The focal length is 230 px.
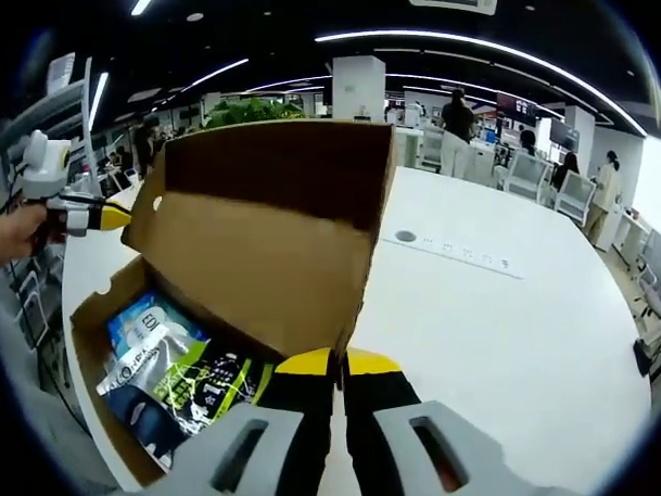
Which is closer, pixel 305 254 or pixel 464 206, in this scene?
pixel 305 254

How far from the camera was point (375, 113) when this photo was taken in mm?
4767

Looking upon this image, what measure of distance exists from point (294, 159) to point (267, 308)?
116mm

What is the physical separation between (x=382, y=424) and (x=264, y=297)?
12.8 centimetres

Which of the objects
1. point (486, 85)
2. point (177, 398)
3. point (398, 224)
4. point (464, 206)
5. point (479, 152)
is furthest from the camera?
point (486, 85)

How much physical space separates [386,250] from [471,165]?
2613 millimetres

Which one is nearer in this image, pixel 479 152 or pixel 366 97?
pixel 479 152

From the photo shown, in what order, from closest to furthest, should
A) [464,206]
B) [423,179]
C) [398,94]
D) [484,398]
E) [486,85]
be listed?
[484,398] < [464,206] < [423,179] < [486,85] < [398,94]

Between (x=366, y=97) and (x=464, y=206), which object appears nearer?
(x=464, y=206)

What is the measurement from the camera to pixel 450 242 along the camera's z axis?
1.346 ft

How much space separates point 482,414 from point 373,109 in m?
5.832

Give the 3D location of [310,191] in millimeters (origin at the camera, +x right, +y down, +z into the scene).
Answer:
(-15, -44, 174)

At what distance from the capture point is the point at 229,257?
0.185m

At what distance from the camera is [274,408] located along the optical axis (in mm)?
60

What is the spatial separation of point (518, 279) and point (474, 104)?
254.07 inches

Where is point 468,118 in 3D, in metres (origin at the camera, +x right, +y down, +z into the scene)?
(1.494, -1.421, 1.874)

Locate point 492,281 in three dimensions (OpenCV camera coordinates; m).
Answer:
(0.269, 0.056, 0.310)

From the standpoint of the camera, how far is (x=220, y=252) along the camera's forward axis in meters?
0.191

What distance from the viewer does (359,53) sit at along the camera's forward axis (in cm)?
398.0

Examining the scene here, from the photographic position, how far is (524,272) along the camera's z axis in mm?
319

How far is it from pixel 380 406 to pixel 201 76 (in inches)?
270.95

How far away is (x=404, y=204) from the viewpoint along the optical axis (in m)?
0.559

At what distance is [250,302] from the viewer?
16.2 cm
